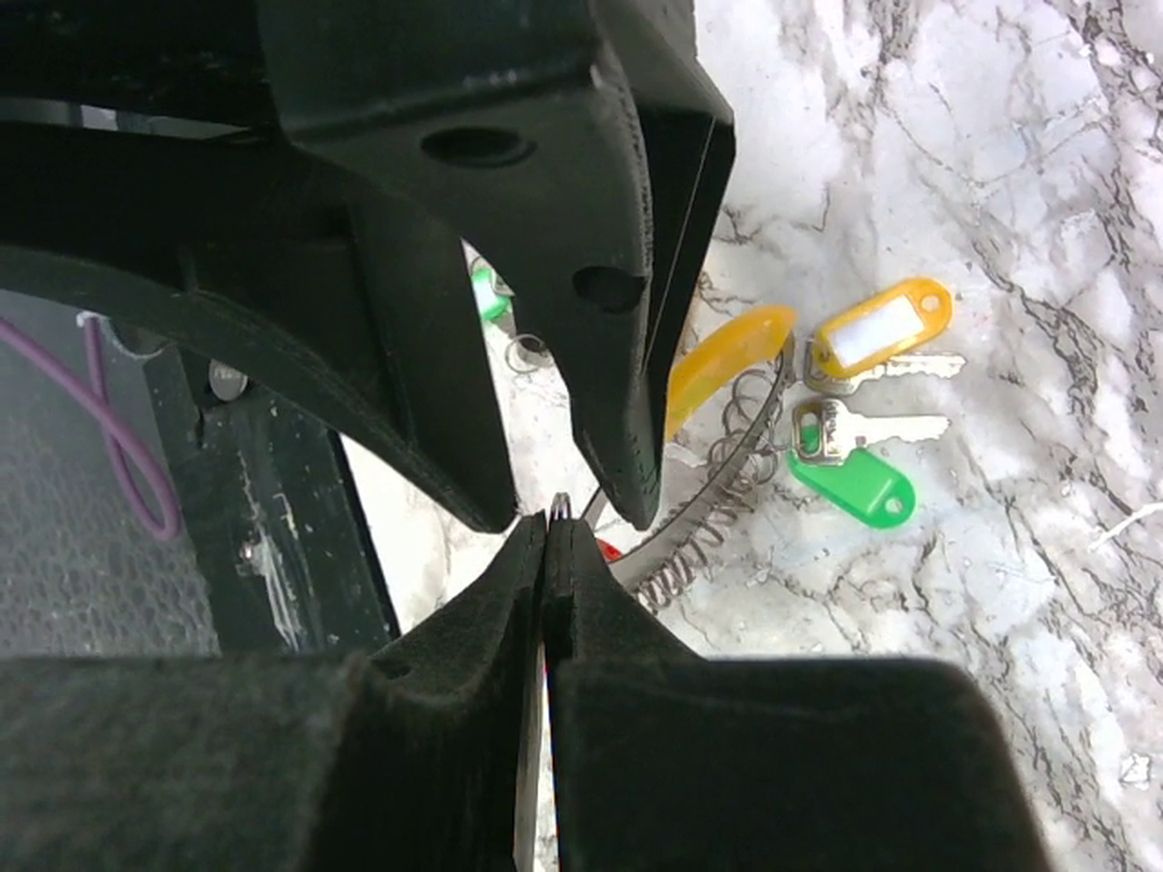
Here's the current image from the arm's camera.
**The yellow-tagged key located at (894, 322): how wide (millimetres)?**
20 millimetres.

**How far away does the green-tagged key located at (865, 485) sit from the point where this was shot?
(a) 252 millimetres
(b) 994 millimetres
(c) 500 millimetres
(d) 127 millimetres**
a

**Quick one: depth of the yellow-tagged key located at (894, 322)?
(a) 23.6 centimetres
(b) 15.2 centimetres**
a

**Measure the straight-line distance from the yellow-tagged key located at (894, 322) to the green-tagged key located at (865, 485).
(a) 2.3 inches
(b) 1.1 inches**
a

